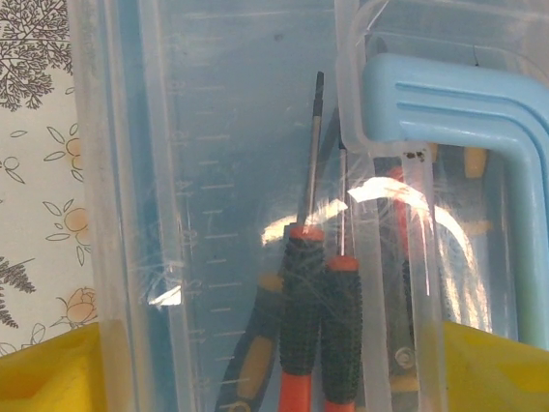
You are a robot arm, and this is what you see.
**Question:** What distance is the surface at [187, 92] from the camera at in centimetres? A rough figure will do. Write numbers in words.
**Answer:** twenty centimetres

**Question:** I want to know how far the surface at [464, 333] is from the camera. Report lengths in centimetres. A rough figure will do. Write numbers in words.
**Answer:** eight centimetres

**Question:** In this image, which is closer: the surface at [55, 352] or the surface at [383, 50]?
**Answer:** the surface at [55, 352]

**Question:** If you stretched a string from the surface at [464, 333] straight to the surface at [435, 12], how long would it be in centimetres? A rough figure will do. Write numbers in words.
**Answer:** twenty-two centimetres

